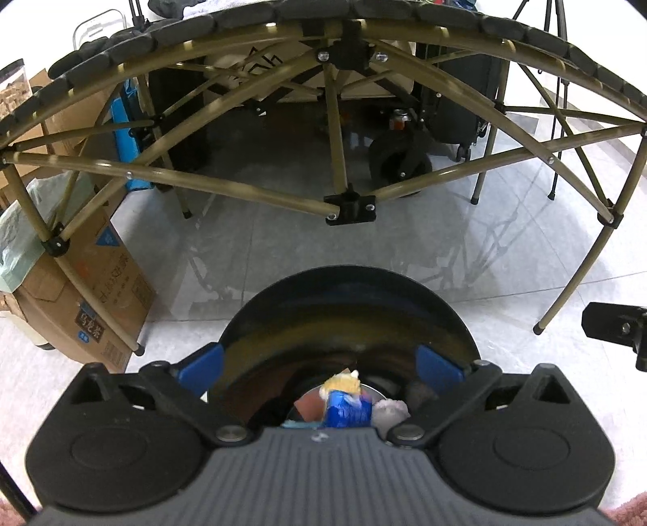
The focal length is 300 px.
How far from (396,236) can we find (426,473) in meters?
0.686

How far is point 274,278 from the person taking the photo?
0.642 metres

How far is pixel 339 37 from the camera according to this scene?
0.161 m

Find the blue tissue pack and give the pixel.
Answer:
[348, 411]

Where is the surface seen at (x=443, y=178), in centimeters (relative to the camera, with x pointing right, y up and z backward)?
(11.7, 8.9, -26.5)

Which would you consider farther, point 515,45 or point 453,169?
point 453,169

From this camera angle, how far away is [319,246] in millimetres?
696

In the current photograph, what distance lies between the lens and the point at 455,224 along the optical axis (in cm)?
72.7

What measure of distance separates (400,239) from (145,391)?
26.57 inches

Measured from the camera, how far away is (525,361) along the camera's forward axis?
0.475m

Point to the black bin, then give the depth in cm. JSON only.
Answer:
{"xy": [405, 291], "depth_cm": 27.5}

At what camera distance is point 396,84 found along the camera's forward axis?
61.9 cm

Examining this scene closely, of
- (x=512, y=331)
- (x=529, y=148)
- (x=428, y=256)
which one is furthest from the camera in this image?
(x=428, y=256)

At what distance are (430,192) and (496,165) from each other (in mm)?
602

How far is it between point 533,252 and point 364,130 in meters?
0.770

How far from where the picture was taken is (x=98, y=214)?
0.419m

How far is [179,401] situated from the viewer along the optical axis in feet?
0.230

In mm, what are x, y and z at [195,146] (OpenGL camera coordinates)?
(-458, 452, -966)

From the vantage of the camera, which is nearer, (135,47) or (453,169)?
(135,47)
